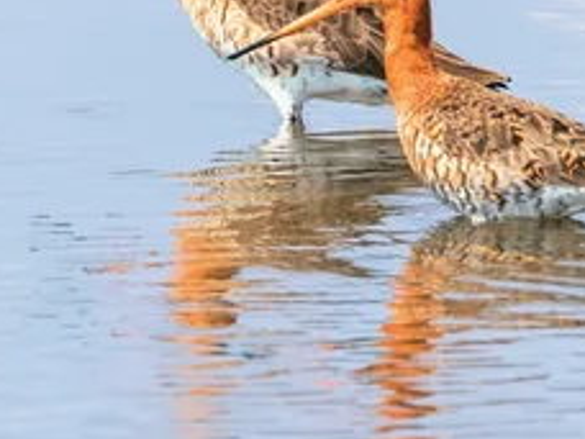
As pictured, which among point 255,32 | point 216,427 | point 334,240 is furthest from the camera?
point 255,32

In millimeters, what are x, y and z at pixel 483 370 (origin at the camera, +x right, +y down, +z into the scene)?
(610, 483, 11846)

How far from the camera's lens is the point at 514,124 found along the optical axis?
14325mm

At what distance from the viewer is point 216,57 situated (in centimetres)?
1812

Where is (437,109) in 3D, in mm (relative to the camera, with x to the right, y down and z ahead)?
(574, -437, 14658)

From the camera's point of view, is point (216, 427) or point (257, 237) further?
point (257, 237)

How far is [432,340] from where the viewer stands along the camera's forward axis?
1230cm

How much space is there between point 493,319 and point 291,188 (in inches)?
119

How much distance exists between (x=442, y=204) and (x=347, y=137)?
223 cm

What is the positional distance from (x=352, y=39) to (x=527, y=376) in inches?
215

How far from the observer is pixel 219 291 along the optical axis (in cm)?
1321

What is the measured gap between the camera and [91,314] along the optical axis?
42.2 ft

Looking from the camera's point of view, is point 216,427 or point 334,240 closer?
point 216,427

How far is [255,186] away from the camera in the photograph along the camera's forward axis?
1554 centimetres

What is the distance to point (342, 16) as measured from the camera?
17.1 metres

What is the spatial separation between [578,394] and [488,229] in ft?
9.86

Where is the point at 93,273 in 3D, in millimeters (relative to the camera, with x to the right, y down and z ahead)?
(-728, 198, 13541)

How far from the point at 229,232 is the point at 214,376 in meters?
2.65

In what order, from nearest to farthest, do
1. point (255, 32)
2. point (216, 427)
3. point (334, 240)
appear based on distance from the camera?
point (216, 427) → point (334, 240) → point (255, 32)

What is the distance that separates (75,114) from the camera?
53.9 ft

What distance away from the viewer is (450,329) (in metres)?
12.5

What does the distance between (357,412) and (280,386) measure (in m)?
0.43
